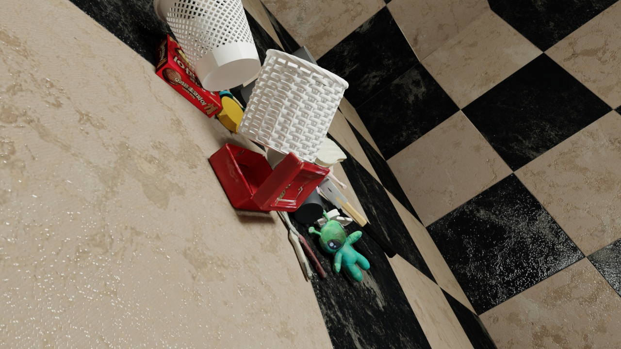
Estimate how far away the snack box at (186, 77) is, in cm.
98.0
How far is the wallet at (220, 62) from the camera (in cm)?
116.2
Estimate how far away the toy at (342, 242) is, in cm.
109.3
